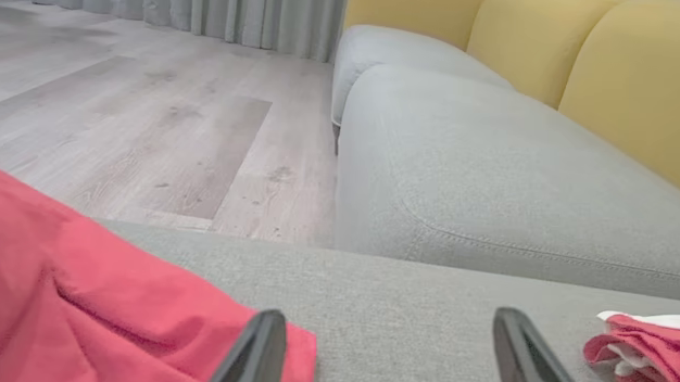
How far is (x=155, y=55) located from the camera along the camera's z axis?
2644 mm

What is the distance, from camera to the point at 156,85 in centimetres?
214.7

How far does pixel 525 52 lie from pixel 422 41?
18.56 inches

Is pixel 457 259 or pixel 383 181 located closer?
pixel 457 259

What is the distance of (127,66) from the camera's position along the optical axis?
2339 mm

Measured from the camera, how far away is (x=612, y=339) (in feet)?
0.855

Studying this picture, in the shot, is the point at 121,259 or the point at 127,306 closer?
the point at 127,306

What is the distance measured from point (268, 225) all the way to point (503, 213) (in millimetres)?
730

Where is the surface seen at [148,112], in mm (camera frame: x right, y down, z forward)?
(-607, -242, 1819)

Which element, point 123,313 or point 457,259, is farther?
point 457,259

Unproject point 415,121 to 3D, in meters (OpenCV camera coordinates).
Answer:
(0.126, -0.112, 0.900)

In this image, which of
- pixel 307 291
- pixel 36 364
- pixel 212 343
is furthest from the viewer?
pixel 307 291

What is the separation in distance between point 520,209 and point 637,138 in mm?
708

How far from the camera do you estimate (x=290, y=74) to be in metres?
2.907

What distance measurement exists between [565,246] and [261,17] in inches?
124.30

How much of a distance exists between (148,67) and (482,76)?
55.48 inches

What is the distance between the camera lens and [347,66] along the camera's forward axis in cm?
183.7

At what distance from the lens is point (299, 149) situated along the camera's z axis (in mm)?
1776

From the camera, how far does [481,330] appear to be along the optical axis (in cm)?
28.9

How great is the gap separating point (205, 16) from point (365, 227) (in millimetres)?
3083

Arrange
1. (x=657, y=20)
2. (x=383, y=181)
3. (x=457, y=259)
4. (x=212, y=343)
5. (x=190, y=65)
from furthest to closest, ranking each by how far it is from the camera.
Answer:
(x=190, y=65), (x=657, y=20), (x=383, y=181), (x=457, y=259), (x=212, y=343)

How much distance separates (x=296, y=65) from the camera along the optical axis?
3.170 metres

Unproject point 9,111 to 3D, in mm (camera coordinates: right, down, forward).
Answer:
(-912, -214, 1591)
